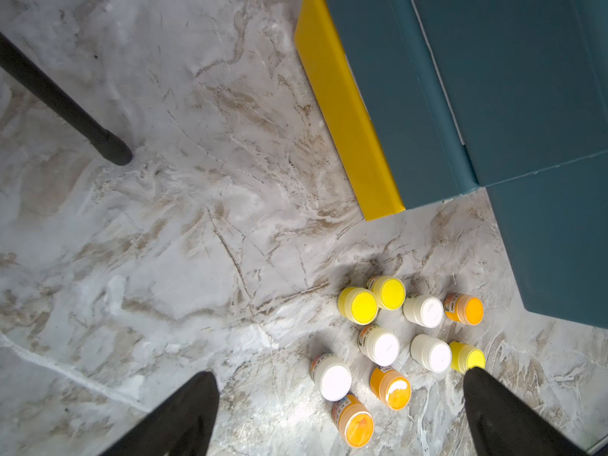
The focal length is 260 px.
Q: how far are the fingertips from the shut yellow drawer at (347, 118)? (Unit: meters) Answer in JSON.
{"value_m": 0.218}

